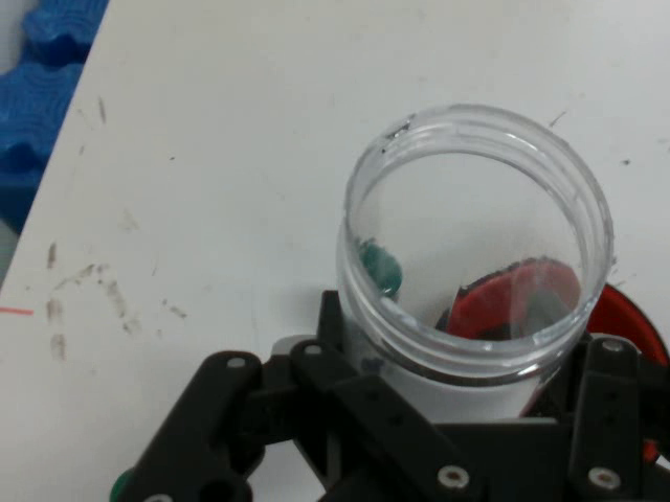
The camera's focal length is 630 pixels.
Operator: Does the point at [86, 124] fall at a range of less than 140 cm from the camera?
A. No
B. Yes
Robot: B
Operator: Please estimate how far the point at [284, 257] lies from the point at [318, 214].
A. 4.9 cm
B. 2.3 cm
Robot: A
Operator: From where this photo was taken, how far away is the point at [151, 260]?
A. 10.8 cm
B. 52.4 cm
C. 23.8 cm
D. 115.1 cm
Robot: B
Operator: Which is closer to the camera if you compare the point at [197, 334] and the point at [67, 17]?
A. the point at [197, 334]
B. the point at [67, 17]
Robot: A
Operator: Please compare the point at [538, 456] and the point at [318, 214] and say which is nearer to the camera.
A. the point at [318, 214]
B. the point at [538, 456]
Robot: B
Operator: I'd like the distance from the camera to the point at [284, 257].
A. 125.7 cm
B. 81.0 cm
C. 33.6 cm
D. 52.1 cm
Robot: D
